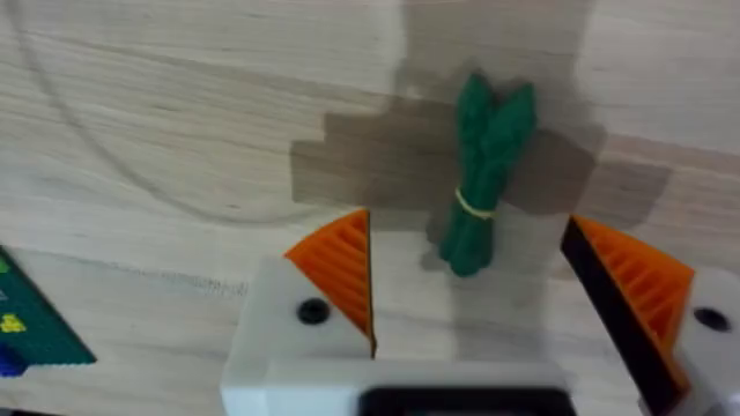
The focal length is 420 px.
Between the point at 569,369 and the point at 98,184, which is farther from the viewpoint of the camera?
the point at 569,369

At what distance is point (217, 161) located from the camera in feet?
0.701

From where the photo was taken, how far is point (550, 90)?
0.180 metres

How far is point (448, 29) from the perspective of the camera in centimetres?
16.9

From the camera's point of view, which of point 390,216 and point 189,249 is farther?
point 189,249

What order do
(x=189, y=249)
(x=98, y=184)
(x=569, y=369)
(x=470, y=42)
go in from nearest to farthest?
(x=470, y=42)
(x=98, y=184)
(x=189, y=249)
(x=569, y=369)

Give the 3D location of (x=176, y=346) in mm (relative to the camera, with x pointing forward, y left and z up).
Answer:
(314, 142, -100)

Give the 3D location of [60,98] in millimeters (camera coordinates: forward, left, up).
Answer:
(199, 145, 54)

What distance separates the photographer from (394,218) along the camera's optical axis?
0.747 feet

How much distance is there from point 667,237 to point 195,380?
343 mm

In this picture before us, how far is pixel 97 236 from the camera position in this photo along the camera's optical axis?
252 millimetres

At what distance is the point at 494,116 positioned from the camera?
16.9cm

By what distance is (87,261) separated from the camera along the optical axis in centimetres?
26.6

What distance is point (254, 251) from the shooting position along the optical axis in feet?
0.819

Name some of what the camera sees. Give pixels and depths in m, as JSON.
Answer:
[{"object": "knobbly dark green vegetable", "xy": [483, 173], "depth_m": 0.181}]

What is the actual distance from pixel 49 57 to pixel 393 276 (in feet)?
0.665

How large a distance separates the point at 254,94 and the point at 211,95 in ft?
0.068

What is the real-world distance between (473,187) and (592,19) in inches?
3.12
